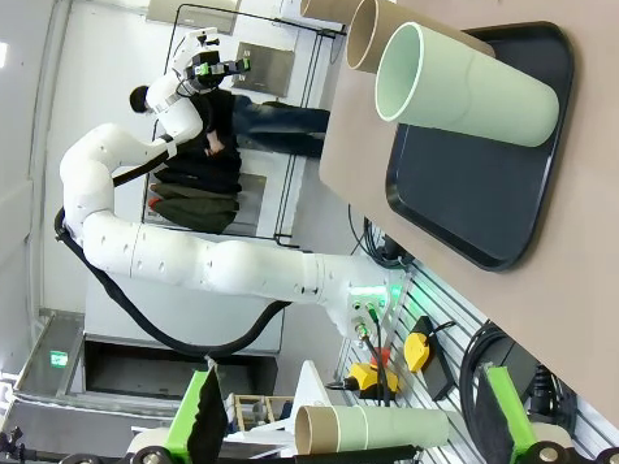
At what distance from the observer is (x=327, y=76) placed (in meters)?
4.312

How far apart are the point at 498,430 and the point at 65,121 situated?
4.741 metres

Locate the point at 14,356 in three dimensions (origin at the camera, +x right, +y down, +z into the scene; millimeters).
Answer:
(-2883, 1183, 3874)

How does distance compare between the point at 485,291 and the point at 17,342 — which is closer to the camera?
the point at 485,291

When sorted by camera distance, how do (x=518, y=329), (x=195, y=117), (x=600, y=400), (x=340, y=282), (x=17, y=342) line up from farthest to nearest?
1. (x=17, y=342)
2. (x=195, y=117)
3. (x=340, y=282)
4. (x=518, y=329)
5. (x=600, y=400)

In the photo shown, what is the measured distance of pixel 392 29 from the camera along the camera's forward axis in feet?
1.472

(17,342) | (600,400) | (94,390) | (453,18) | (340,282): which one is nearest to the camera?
(600,400)

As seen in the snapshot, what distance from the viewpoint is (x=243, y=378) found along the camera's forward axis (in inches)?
199.07

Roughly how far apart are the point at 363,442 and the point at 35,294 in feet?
15.476

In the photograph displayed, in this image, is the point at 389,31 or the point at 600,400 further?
the point at 389,31

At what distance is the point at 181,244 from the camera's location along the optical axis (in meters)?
0.927

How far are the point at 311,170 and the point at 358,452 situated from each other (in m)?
3.684

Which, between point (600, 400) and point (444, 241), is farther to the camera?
point (444, 241)

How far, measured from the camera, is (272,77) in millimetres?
4221

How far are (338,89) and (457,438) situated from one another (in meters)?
0.788

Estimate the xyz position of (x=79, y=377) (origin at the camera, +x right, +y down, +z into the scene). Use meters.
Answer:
(-2.475, 1.533, 4.497)

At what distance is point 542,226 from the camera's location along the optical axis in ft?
1.331

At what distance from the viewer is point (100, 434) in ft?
11.250

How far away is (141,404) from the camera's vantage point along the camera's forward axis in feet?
12.966

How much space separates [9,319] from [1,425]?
4061 millimetres

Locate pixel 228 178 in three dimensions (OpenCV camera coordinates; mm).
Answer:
(-707, -463, 4055)

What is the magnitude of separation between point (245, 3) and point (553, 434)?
4.567 m

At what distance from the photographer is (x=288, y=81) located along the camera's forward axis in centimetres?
425.3
